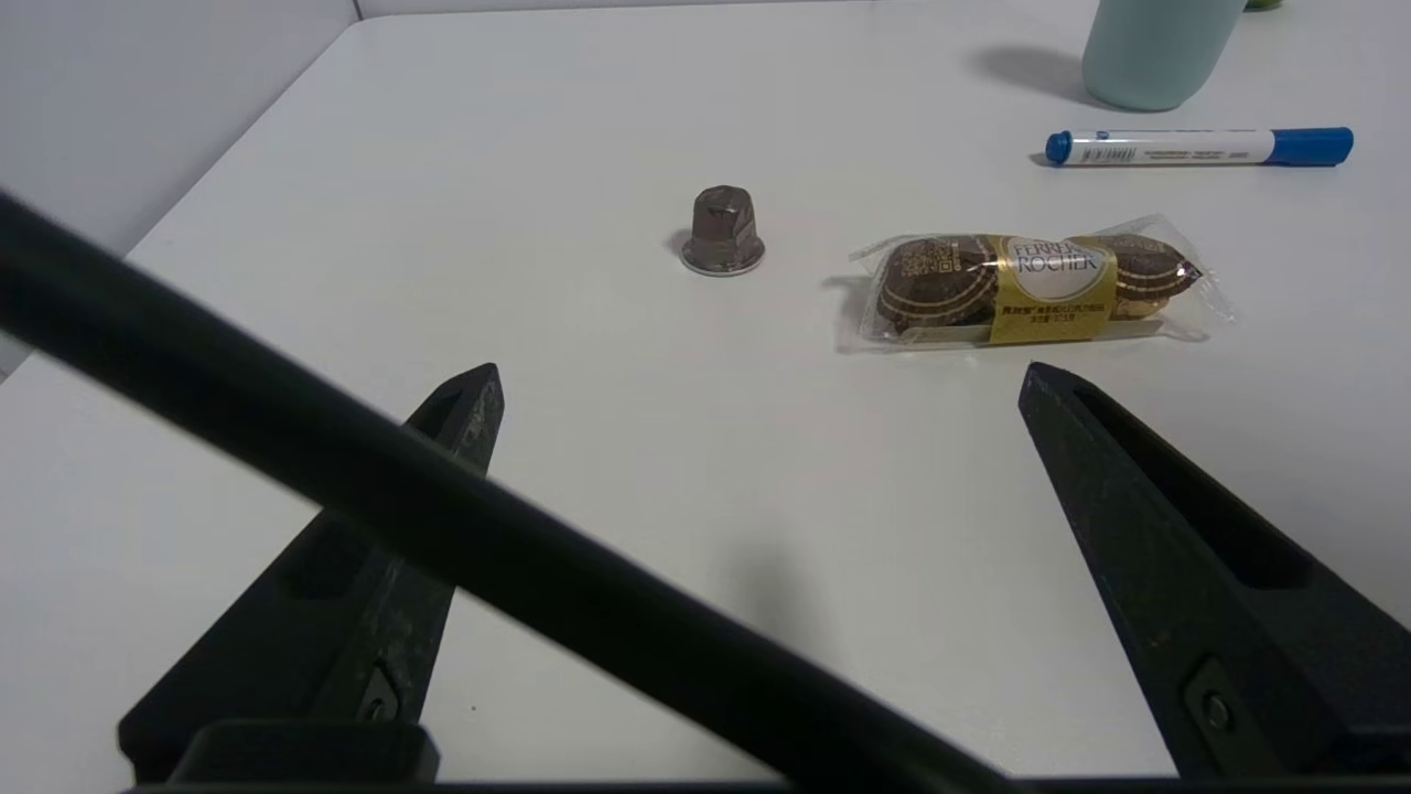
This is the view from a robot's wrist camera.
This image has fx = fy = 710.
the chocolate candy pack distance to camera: 9.7 inches
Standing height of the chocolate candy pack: 1.2 inches
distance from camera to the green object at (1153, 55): 14.7 inches
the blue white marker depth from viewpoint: 13.4 inches
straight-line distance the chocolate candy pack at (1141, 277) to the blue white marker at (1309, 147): 7.3 inches
